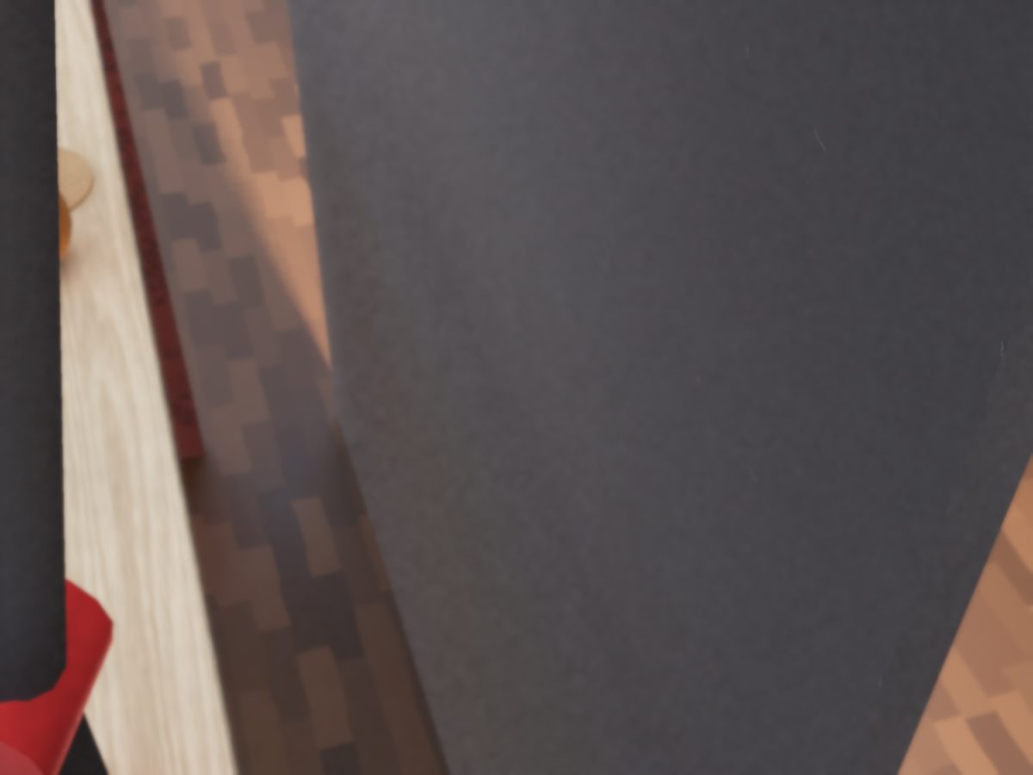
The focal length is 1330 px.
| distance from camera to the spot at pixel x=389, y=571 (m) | 1.58 |
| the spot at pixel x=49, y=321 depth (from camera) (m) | 0.32 |
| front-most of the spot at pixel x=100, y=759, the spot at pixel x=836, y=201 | spot at pixel x=836, y=201 |
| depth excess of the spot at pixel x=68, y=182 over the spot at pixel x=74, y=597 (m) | 0.49 |
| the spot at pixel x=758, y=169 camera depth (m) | 0.39 |
